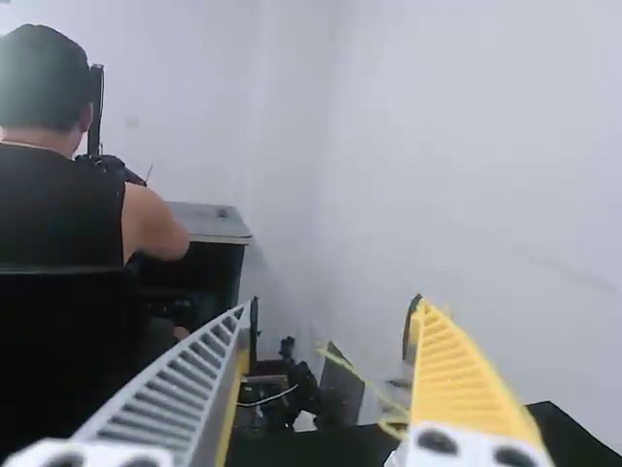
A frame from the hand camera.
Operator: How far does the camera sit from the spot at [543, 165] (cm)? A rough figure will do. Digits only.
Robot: 81
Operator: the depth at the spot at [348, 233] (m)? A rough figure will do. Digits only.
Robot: 1.46
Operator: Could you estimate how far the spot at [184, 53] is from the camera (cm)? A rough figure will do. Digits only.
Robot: 173
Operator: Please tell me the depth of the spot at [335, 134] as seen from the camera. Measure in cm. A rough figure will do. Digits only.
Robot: 155
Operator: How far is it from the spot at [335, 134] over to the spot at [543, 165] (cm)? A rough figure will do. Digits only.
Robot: 84
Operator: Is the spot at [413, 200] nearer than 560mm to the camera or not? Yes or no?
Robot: no
